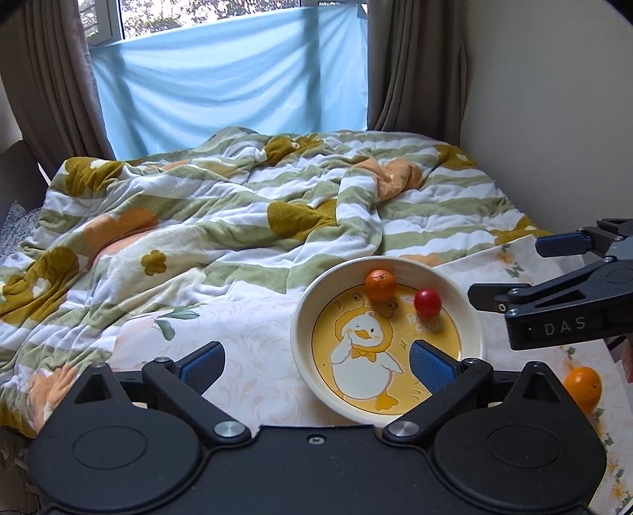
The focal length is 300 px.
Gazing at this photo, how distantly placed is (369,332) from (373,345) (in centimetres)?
1.6

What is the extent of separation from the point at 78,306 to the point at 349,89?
139.8 centimetres

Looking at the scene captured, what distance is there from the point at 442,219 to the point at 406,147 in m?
0.435

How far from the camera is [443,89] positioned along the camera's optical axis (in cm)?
106.3

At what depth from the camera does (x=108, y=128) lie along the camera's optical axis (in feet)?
3.291

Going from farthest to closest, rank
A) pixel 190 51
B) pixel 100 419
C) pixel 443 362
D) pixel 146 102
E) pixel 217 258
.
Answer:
pixel 146 102 → pixel 190 51 → pixel 217 258 → pixel 443 362 → pixel 100 419

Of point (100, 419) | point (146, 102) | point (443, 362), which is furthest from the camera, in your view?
point (146, 102)

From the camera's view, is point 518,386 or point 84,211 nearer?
point 518,386

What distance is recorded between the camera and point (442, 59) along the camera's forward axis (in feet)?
3.123

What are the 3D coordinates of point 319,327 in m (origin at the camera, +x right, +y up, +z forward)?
(0.003, -0.053, 0.306)

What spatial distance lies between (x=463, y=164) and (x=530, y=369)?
1050 millimetres

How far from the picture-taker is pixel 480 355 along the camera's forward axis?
24.6 cm

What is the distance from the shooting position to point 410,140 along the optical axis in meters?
1.053

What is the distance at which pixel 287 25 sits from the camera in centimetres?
93.0

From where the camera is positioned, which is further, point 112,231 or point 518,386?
point 112,231

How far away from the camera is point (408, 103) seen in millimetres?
1121

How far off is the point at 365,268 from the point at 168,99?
1.318 meters

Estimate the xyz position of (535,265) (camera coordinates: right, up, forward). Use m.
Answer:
(0.331, 0.018, 0.359)

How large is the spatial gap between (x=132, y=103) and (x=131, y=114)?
56 mm

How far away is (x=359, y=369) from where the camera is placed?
0.899 feet

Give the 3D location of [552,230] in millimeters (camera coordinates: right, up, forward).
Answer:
(788, 154, 744)

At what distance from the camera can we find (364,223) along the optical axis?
0.626 m

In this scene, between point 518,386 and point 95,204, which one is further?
point 95,204
